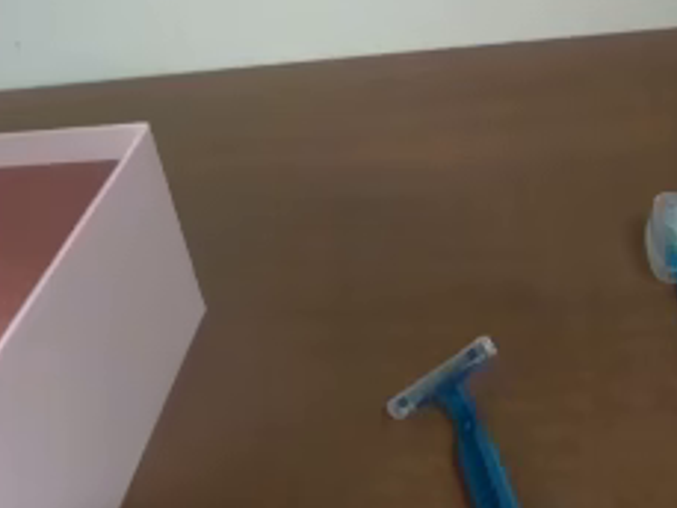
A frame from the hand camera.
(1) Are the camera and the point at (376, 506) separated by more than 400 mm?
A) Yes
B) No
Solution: B
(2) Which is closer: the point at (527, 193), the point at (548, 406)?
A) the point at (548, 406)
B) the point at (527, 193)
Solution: A
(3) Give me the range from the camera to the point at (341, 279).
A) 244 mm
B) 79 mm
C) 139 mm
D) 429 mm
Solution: D
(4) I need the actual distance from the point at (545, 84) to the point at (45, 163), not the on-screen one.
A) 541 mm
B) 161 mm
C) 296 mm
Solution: C
